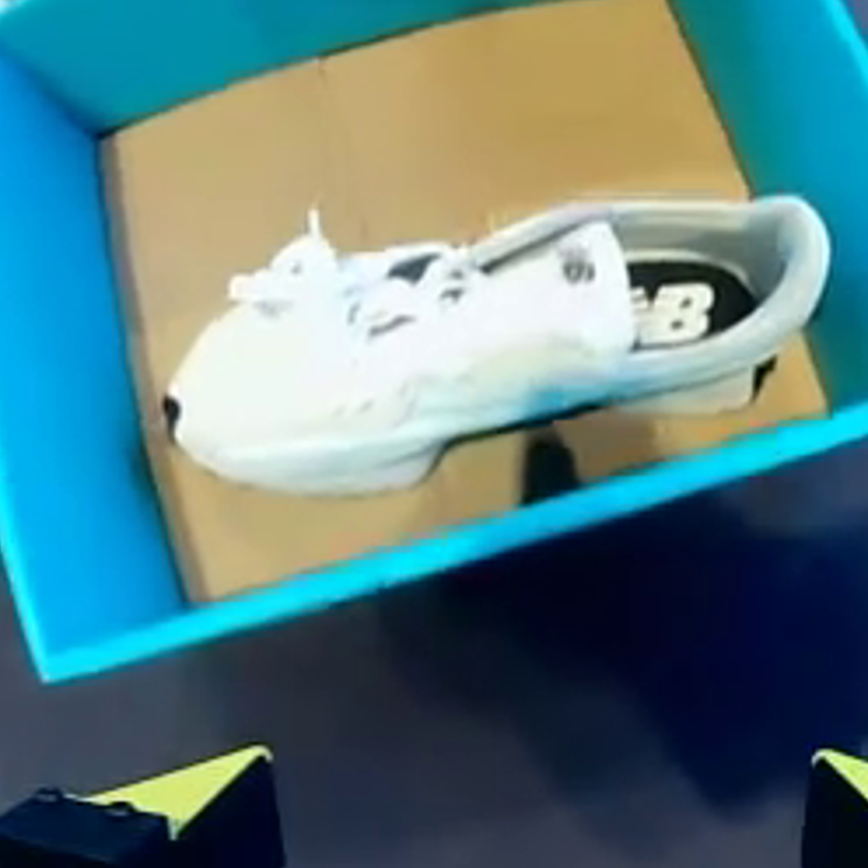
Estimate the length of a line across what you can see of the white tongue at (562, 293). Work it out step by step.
Actual size: about 5.1 cm
Opposite edges: (490, 306), (628, 283)
Size in the image = sqrt((628 - 490)^2 + (306 - 283)^2) = 140 px
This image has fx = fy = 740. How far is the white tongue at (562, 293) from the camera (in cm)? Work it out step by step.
Distance from the camera = focal length * actual size / size in the image = 740 * 5.1 / 140 = 27.0 cm
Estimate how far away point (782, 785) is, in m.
0.376
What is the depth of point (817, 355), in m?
0.374
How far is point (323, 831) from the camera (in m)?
0.354
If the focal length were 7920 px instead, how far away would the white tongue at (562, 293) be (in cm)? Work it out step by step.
Distance from the camera = focal length * actual size / size in the image = 7920 * 5.1 / 140 = 288.5 cm
